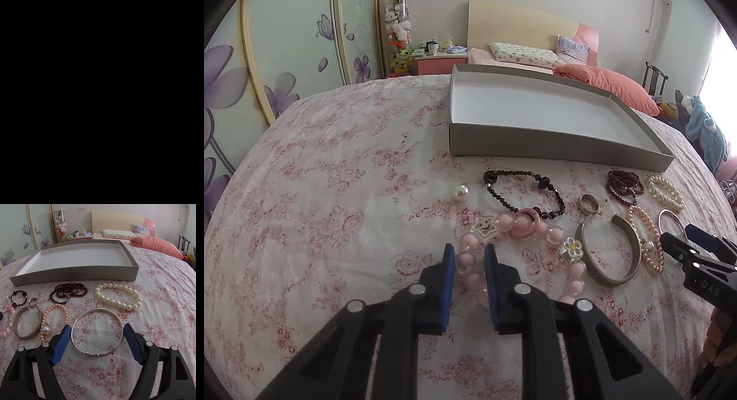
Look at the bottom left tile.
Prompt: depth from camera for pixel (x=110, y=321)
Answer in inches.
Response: roughly 5.0 in

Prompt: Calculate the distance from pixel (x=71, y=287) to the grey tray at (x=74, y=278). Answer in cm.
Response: roughly 2.7 cm

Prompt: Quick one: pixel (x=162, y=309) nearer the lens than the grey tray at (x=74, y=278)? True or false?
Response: true

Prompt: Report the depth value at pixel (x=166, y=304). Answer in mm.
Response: roughly 143 mm

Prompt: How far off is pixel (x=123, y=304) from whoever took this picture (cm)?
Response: roughly 13.8 cm

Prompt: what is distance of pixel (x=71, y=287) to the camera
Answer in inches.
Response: roughly 6.3 in

